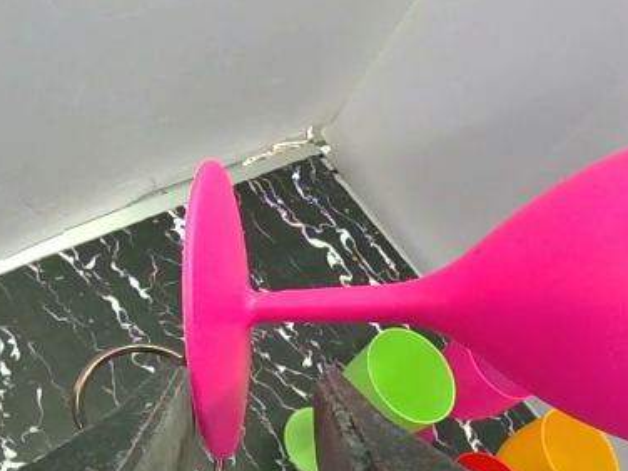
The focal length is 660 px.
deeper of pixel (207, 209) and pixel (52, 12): pixel (52, 12)
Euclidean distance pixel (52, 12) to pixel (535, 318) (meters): 0.43
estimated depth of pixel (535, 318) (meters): 0.15
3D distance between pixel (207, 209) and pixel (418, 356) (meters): 0.44
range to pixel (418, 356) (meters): 0.56
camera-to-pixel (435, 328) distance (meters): 0.16
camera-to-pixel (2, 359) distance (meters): 0.54
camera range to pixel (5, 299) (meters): 0.58
